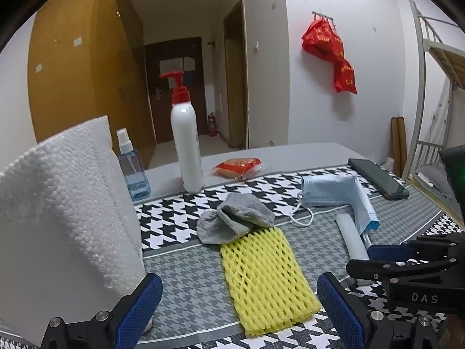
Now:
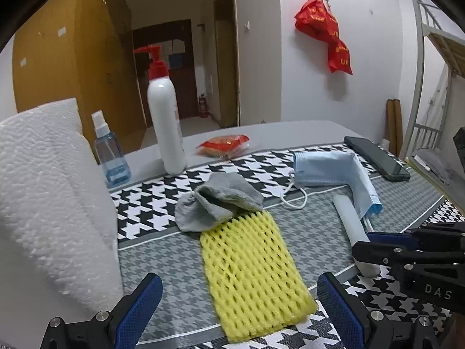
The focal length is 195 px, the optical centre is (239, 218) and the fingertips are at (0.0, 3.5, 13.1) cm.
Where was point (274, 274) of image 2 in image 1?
[285, 280]
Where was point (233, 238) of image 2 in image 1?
[249, 250]
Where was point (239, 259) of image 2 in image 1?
[255, 267]
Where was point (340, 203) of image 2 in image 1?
[342, 221]
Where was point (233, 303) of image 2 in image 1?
[250, 303]
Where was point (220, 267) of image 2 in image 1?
[239, 274]
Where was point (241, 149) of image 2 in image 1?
[254, 171]
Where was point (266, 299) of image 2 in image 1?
[278, 299]
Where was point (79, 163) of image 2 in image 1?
[114, 177]
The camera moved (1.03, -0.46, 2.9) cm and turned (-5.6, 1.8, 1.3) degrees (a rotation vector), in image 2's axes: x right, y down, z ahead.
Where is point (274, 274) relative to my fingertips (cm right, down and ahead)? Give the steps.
In image 1: (285, 280)
Lens distortion: too large to triangulate
Depth by eye ~ 14.2 cm
Right of the camera ~ 2.7 cm
Down from the camera ~ 4.2 cm
Offset = (right, down, depth) - fingertips = (2.7, 4.2, 14.2) - (0.0, 3.5, 13.1) = (2.7, 0.7, 1.1) cm
Would closing now pinch that exact spot? maybe
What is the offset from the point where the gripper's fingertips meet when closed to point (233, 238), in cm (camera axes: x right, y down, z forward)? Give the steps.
In image 1: (249, 250)
Lens distortion: too large to triangulate
Depth by eye ~ 17.0 cm
Right of the camera = (x - centre x) * depth / focal length = (233 - 239) * 17.0 / 195 = -0.5 cm
Down from the camera = (y - centre y) * depth / focal length = (238 - 218) * 17.0 / 195 = 1.7 cm
Offset = (right, down, depth) - fingertips = (-0.5, 1.7, 17.0) - (0.0, 3.5, 13.1) = (-0.5, -1.8, 3.9) cm
Would closing now pinch that exact spot? no
